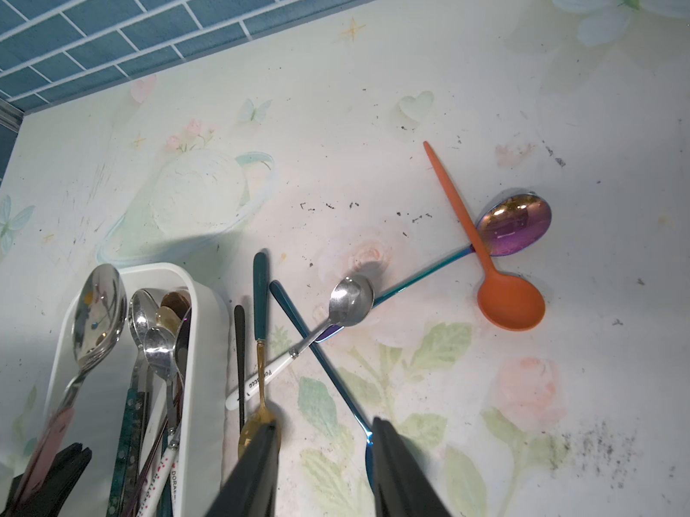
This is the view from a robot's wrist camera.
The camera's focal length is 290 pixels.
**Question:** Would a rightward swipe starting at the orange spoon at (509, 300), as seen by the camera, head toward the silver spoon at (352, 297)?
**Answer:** no

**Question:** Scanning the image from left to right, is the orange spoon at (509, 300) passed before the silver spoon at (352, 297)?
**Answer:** no

